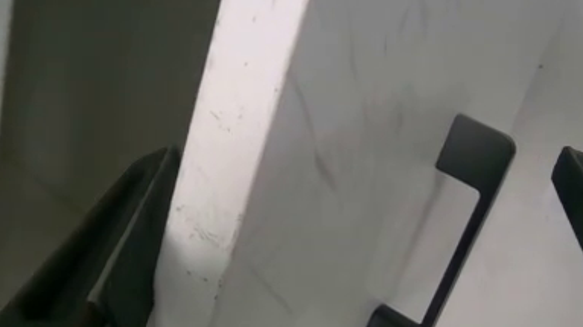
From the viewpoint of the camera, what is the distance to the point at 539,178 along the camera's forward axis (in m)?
0.216

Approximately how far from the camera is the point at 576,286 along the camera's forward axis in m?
0.210

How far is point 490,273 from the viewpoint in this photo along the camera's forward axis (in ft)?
0.755

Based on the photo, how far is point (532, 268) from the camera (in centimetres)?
22.0

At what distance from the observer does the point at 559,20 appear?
20.2 cm

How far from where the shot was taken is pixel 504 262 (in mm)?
226

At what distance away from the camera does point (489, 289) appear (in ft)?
0.758

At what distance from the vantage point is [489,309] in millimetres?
232
